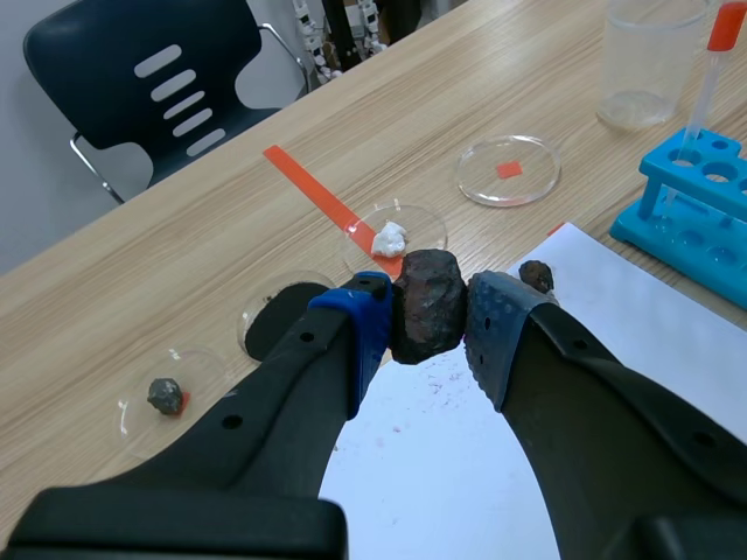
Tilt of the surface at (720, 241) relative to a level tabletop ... 3 deg
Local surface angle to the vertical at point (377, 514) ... 89 deg
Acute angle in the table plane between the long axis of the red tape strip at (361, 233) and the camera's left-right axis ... 56 deg
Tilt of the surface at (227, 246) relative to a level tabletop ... 0 deg
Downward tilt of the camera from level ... 50 deg
